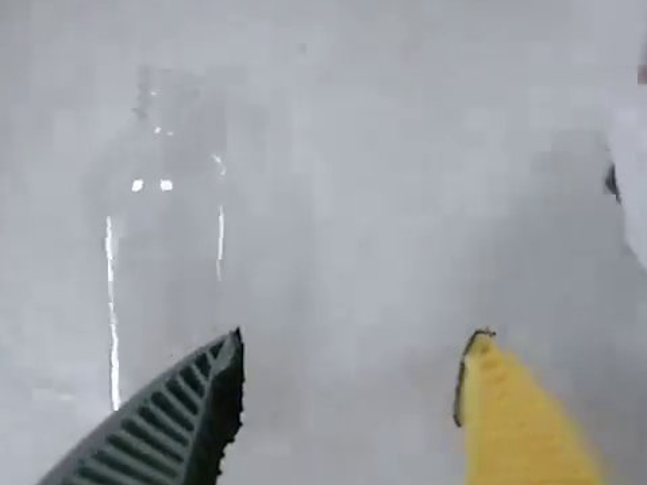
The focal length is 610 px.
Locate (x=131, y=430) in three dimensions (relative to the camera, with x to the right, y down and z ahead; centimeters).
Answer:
(-3.2, 3.1, 9.9)

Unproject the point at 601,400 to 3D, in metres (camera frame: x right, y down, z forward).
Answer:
(0.090, 0.051, 0.200)

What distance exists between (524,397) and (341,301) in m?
0.10

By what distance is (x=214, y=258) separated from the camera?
0.659 ft

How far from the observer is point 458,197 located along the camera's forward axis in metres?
0.18

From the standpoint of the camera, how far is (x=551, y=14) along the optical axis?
156mm

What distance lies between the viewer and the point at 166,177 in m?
0.19

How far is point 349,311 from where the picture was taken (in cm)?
20.2

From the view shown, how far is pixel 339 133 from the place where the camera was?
177mm

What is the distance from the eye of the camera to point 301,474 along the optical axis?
0.24m

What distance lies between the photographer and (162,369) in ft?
0.74

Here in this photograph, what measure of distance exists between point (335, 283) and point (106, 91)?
0.302ft

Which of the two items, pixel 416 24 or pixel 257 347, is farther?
pixel 257 347

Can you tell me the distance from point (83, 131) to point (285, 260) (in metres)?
0.07

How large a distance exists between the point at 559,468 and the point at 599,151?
0.334 ft

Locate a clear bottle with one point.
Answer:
(162,253)
